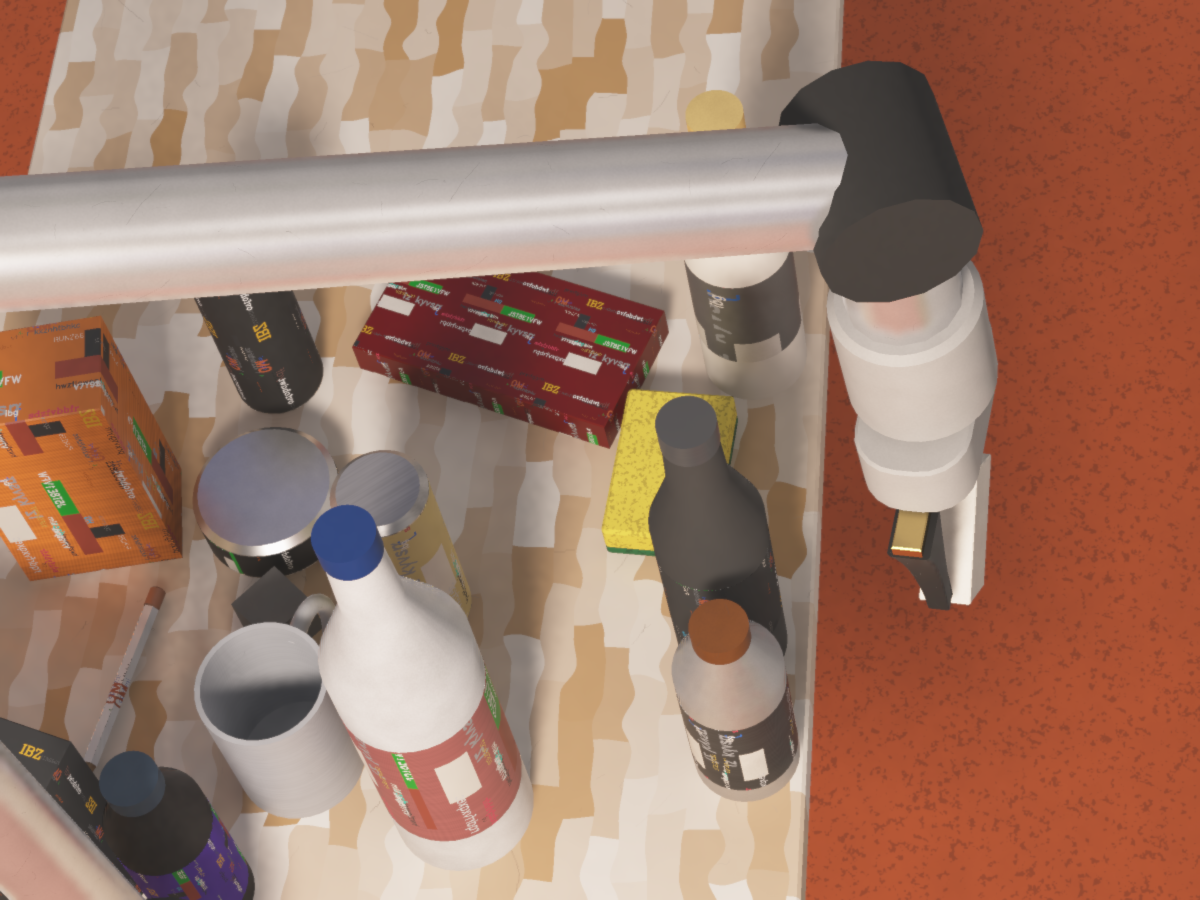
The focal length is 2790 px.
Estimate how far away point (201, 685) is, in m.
1.464
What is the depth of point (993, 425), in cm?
267.6
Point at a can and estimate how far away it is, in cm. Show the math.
Pixel: (264, 500)
Edge pixels: (244, 574), (278, 427)
Size in pixels = √((278 - 244)² + (574 - 427)²) = 151 px
True size ≈ 8.8 cm
Distance = focal length · true size / size in pixels = 2790 · 8.8 / 151 = 162.6 cm
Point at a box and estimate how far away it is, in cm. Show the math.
Pixel: (517, 347)
Edge pixels: (381, 297), (643, 382)
Size in pixels = √((643 - 381)² + (382 - 297)²) = 275 px
True size ≈ 16.8 cm
Distance = focal length · true size / size in pixels = 2790 · 16.8 / 275 = 170.4 cm
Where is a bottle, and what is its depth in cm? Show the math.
Pixel: (710, 524)
Edge pixels: (652, 541), (766, 520)
Size in pixels = √((766 - 652)² + (541 - 520)²) = 116 px
True size ≈ 5.8 cm
Distance = focal length · true size / size in pixels = 2790 · 5.8 / 116 = 139.5 cm
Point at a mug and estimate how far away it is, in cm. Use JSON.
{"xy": [270, 701], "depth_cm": 154.0}
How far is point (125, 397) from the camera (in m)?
1.534
